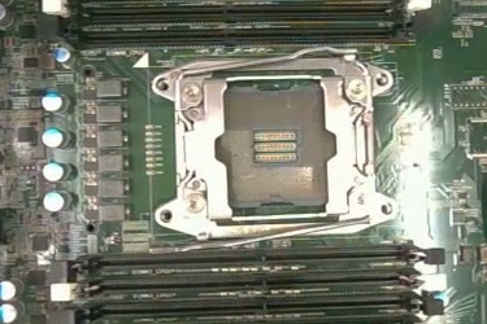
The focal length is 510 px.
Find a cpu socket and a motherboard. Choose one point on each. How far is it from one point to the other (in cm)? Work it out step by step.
Cpu socket: at (273, 132), depth ≈ 21.8 cm
Motherboard: at (225, 149), depth ≈ 21.7 cm
Offset across the image ≈ 2.2 cm
Depth offset = 21.8 - 21.7 = 0.1 cm
Straight-line distance = sqrt(offset across the image^2 + depth offset^2) = sqrt(2.2^2 + 0.1^2) = 2.2 cm
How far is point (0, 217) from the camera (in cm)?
21.5
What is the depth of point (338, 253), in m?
0.219
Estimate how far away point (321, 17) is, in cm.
21.9
